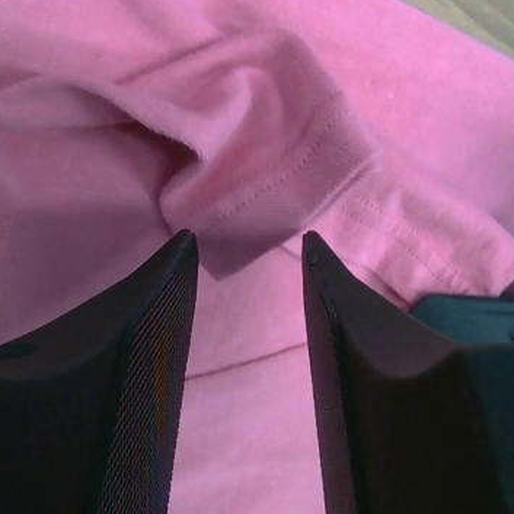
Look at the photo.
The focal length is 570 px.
The distance from the fingertips to the pink cloth seen at (67, 64) is 67 mm.
